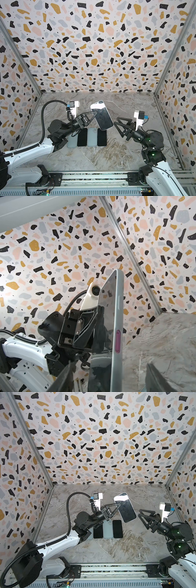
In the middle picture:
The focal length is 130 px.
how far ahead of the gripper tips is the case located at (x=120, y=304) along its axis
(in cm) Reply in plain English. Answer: Along the gripper's pointing direction, the case located at (x=120, y=304) lies ahead of the fingertips by 6.5 centimetres.
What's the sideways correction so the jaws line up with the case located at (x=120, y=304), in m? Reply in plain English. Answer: To line the gripper up with the case located at (x=120, y=304), it needs to move 0.013 metres to the right.
